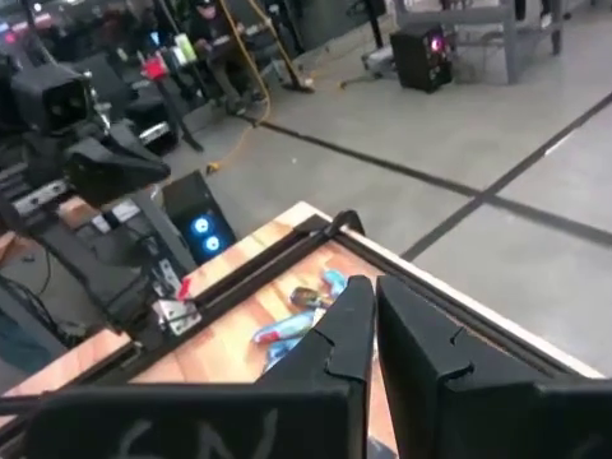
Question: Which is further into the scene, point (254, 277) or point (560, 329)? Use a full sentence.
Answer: In terms of distance to the camera, between point (254, 277) and point (560, 329) the larger belongs to point (560, 329).

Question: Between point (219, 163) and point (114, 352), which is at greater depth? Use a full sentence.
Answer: Between point (219, 163) and point (114, 352), the one lying at greater depth is point (219, 163).

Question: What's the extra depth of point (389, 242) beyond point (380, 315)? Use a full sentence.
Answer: The distance from the camera to point (389, 242) exceeds that to point (380, 315) by 201 centimetres.

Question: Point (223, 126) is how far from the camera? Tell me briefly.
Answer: Point (223, 126) sits 485 centimetres from the camera.

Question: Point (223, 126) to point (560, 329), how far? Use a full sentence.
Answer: The real-world distance between point (223, 126) and point (560, 329) is approximately 422 centimetres.

